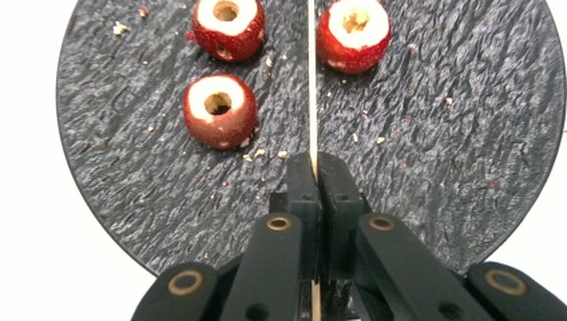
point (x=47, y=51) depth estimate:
6 inches
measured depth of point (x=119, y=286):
5 inches
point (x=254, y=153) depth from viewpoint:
5 inches
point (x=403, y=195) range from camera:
5 inches
